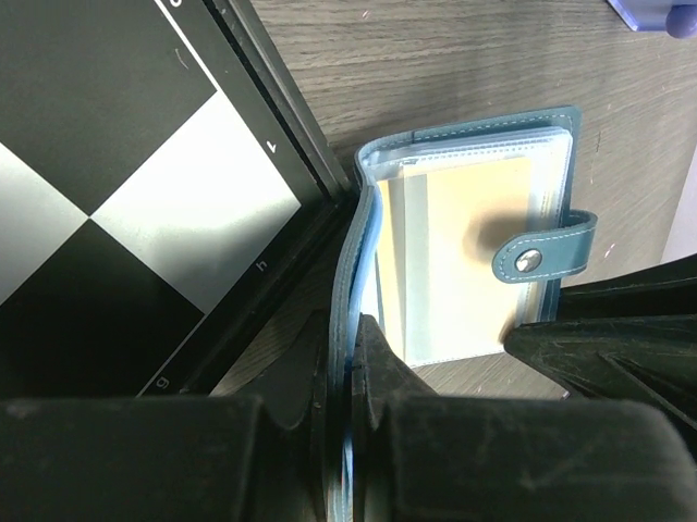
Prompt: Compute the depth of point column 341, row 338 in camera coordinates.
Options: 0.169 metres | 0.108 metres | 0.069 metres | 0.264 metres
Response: 0.108 metres

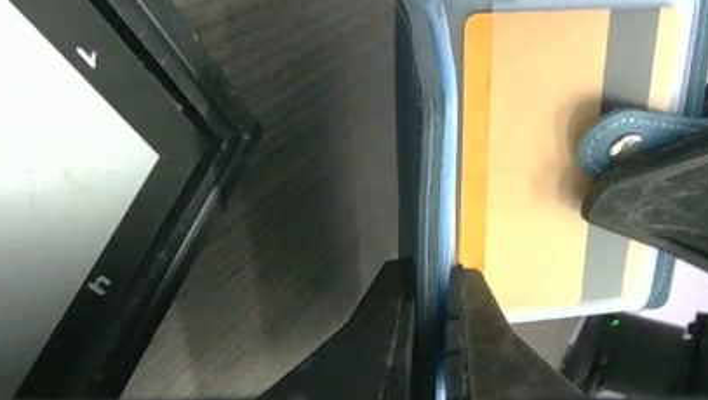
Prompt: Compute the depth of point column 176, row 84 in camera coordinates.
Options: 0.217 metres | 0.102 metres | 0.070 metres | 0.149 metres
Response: 0.102 metres

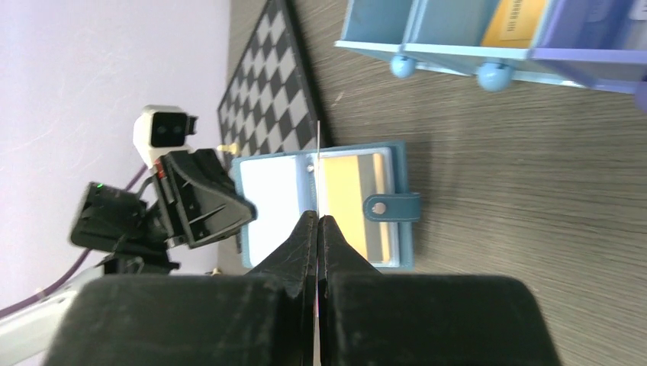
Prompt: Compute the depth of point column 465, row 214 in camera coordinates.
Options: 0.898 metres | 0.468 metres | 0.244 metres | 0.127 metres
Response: 0.244 metres

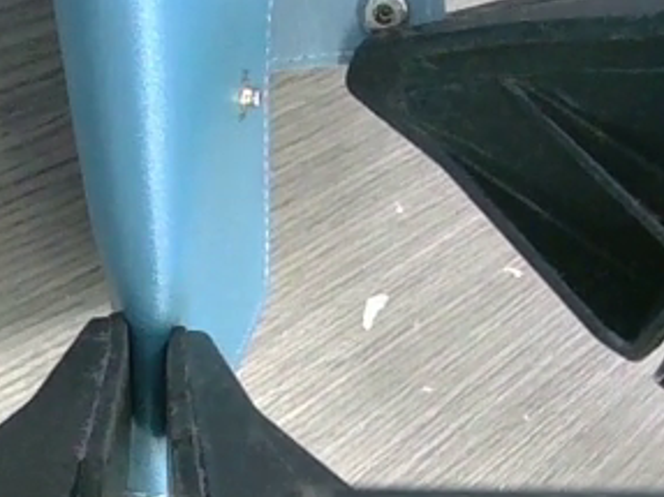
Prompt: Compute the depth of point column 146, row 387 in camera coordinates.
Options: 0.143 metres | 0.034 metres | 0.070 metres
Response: 0.143 metres

